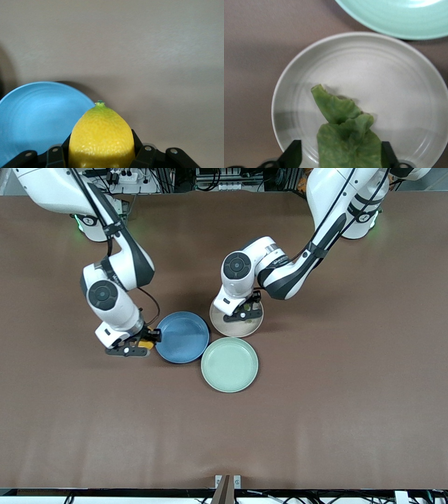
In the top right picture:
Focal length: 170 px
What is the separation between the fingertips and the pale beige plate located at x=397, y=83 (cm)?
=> Roughly 9.3 cm
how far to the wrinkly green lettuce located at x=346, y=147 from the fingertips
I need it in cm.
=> Roughly 2.3 cm
